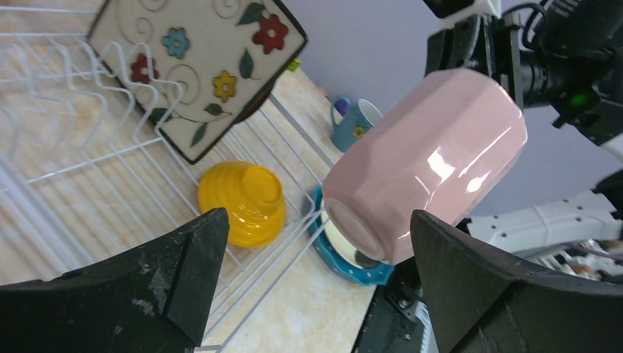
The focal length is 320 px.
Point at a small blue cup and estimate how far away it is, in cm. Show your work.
Pixel: (362, 117)
Endpoints: (333, 131), (367, 101)
Size in the image = sqrt((367 - 333)^2 + (131 - 101)^2) = 45 px
True size: about 9.7 cm
Depth = focal length * true size / size in the image = 320 * 9.7 / 45 = 69.0 cm
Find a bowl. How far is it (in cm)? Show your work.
Pixel: (239, 185)
Endpoints: (198, 204), (284, 204)
Size in the image = 284 - 198 = 86 px
True size: about 10.4 cm
Depth = focal length * true size / size in the image = 320 * 10.4 / 86 = 38.7 cm
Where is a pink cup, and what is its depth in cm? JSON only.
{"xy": [431, 158], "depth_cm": 16.1}
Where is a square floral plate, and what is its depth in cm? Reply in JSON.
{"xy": [223, 43], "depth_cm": 35.4}
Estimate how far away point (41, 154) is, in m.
0.319
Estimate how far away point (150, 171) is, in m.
0.388
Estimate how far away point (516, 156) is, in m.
0.179
